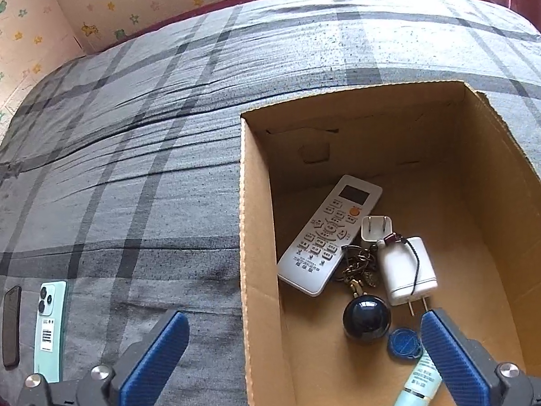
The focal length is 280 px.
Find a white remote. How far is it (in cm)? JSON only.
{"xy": [308, 262], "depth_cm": 24.2}
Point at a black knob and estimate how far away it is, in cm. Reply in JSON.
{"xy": [366, 315], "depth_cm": 19.9}
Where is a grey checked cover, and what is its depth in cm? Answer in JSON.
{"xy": [111, 188], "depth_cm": 36.1}
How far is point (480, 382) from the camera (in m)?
0.062
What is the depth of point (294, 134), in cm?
24.9
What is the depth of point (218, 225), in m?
0.302
